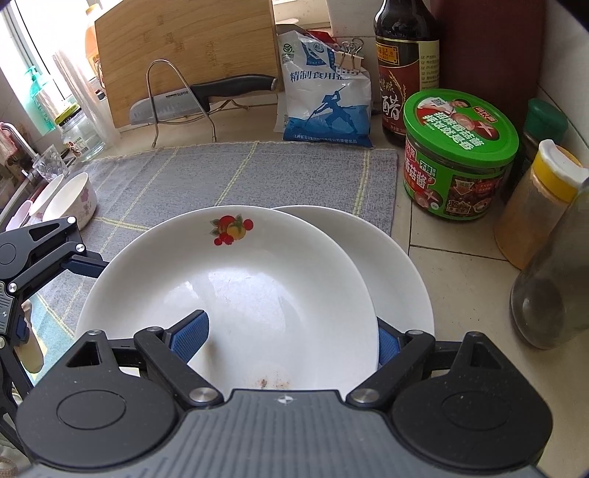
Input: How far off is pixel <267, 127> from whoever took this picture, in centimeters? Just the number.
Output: 37
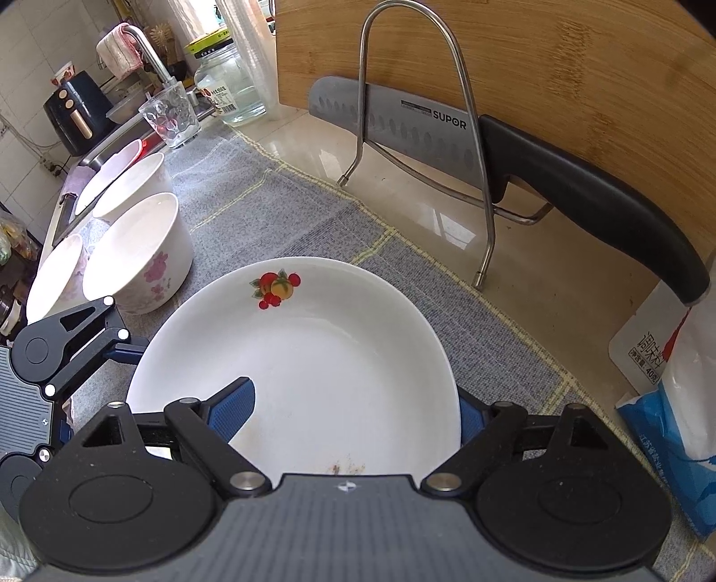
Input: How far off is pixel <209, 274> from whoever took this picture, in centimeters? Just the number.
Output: 25
